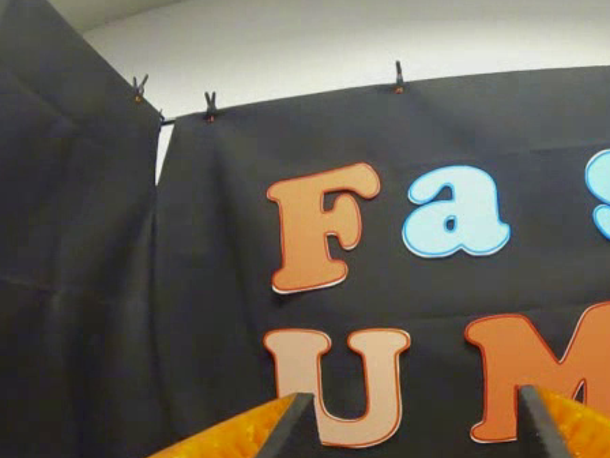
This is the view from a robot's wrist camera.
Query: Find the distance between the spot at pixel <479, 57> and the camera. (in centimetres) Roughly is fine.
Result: 123 cm.
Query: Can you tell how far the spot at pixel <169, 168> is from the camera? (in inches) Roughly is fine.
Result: 38 in.
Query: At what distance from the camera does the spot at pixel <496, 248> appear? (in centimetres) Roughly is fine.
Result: 63 cm.
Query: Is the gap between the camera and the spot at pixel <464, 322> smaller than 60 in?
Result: Yes.
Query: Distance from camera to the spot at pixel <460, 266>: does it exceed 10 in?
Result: Yes.
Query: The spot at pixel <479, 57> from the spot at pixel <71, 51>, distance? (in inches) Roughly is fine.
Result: 47 in.
